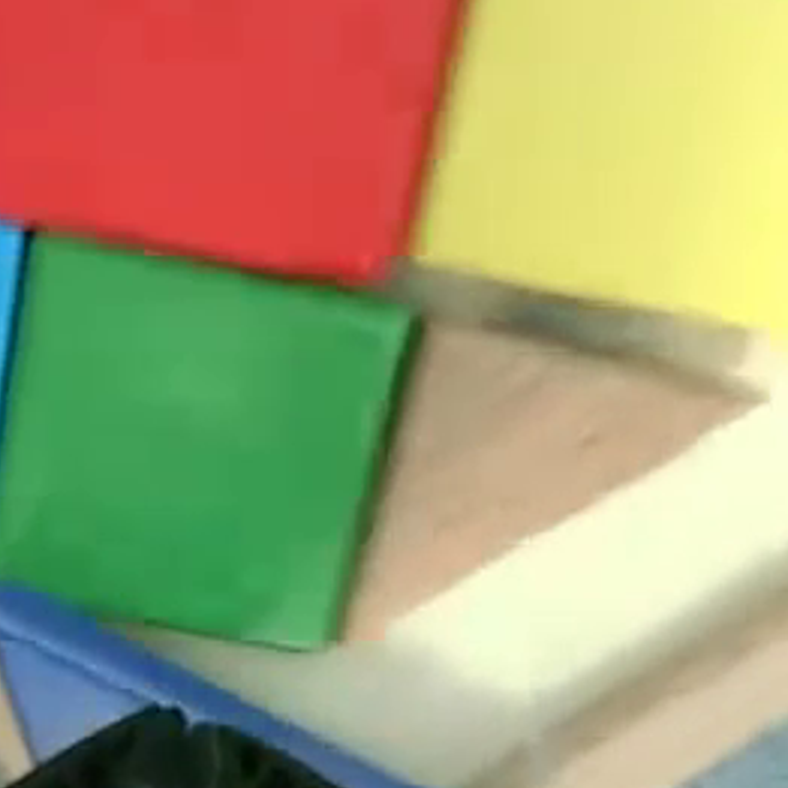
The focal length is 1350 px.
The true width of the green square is 3.5 cm.
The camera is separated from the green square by 12.6 cm.
